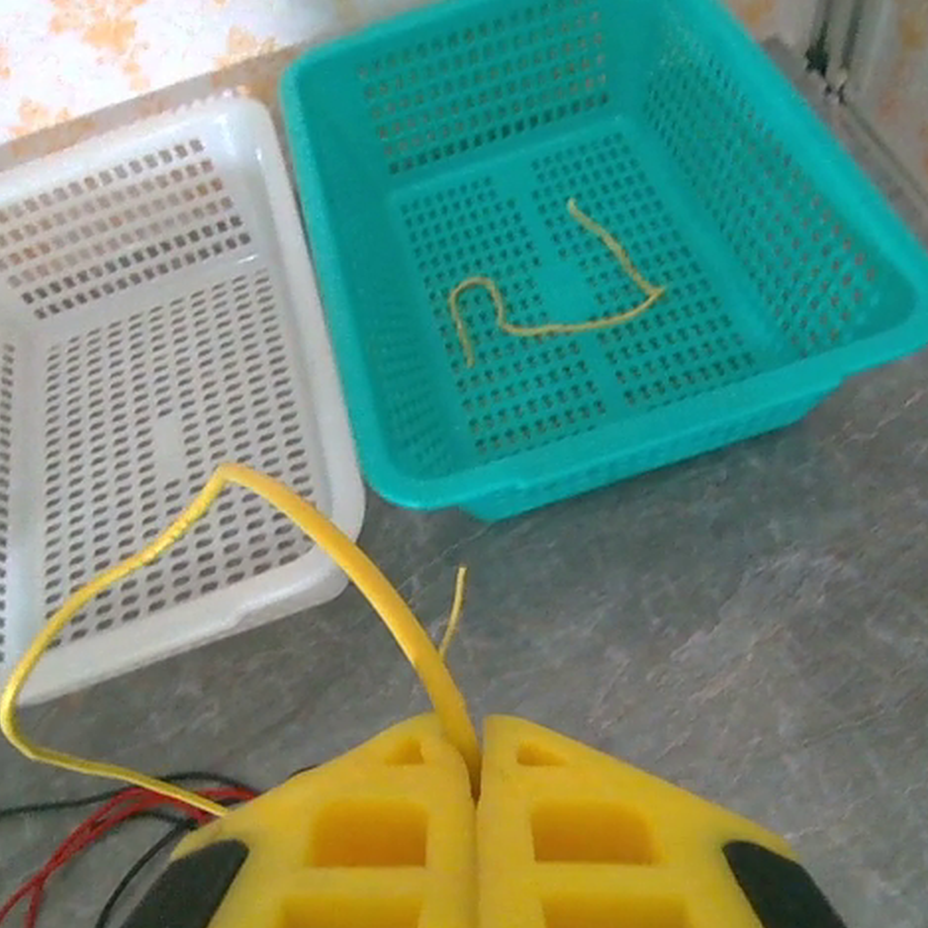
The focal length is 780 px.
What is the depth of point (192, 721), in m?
0.403
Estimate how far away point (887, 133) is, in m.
0.572
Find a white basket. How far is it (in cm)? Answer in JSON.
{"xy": [90, 327], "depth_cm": 55.0}
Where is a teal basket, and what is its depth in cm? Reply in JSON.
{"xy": [450, 125], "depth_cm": 54.0}
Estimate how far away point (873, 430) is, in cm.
41.3
